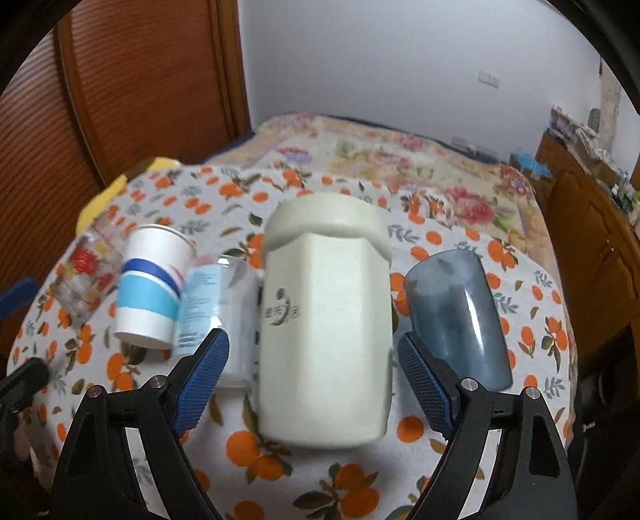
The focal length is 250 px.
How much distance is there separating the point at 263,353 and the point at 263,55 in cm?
226.1

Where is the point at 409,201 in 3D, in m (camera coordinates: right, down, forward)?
(0.199, -0.132, 0.468)

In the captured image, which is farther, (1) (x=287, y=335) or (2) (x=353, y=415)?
(1) (x=287, y=335)

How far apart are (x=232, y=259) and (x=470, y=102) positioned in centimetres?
201.5

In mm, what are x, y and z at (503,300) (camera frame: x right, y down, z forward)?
(192, 35, 192)

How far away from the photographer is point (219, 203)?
0.278 meters

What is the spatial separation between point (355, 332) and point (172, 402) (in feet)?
0.262

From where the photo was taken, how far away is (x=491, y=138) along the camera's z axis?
1368mm

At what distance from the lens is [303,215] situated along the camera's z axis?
13.5 centimetres

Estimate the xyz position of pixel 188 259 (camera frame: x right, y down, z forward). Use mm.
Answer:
(-101, -5, 182)

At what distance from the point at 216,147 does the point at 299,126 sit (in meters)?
0.406

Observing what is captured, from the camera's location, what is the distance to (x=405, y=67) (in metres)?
1.245

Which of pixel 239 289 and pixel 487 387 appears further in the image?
pixel 239 289

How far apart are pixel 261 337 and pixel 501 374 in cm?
13.9

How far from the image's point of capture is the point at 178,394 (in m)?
0.065

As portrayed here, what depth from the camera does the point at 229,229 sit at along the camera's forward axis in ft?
0.821

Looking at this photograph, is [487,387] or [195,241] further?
[195,241]

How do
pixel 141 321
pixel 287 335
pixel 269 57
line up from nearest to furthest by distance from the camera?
pixel 287 335
pixel 141 321
pixel 269 57

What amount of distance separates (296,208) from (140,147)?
860mm

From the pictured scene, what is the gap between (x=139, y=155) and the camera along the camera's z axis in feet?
2.104

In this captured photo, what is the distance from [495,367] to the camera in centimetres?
10.5

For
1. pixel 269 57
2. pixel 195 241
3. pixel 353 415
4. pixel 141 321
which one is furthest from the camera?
pixel 269 57

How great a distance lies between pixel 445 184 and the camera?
2.559 feet
